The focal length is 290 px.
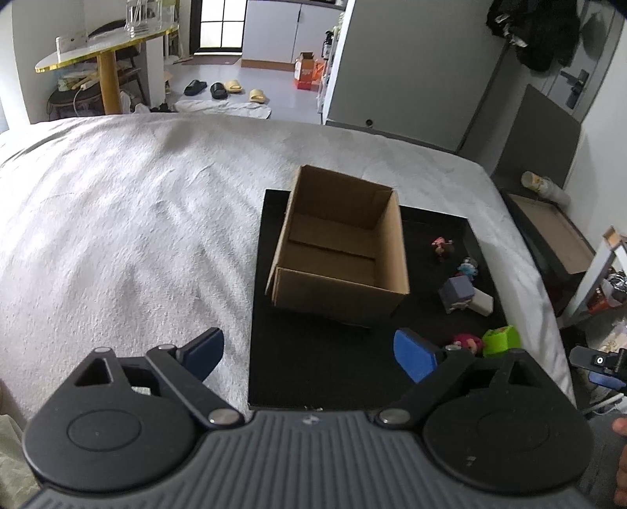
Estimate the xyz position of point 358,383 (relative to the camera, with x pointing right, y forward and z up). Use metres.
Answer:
(0.062, 0.347, -0.158)

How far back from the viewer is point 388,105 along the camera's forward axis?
63.25 inches

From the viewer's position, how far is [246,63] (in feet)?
7.936

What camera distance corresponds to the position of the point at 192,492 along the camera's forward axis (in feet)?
0.114

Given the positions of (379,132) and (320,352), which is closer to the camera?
(320,352)

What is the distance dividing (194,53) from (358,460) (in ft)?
12.741

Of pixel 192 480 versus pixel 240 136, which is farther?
pixel 240 136

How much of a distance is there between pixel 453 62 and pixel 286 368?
1.863 meters

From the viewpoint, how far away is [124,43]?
54.2 cm

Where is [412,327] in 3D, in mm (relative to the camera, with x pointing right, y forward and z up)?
(155, 416, -102)

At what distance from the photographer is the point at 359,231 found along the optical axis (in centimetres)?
49.8

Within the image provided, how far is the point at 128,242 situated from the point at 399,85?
170.6 cm

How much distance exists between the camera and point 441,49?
1.240 metres

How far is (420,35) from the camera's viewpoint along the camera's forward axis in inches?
46.98

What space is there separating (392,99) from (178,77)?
1929mm

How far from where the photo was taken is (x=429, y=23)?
1121 mm

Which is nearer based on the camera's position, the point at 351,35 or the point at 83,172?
the point at 83,172

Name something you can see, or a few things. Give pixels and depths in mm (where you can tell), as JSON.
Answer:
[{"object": "white blanket", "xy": [149, 219], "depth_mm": 469}, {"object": "round gold-rimmed table", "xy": [105, 47]}]
